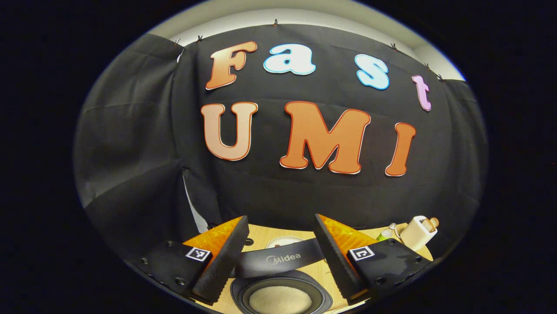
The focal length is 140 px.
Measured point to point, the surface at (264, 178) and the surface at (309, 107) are 394 mm apart.
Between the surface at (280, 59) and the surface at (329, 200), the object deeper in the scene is the surface at (329, 200).
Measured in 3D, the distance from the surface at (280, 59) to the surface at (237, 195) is 772 mm.
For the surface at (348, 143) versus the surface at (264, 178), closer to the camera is the surface at (348, 143).
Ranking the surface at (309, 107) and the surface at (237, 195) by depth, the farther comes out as the surface at (237, 195).
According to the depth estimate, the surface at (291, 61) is 466 mm from the camera.
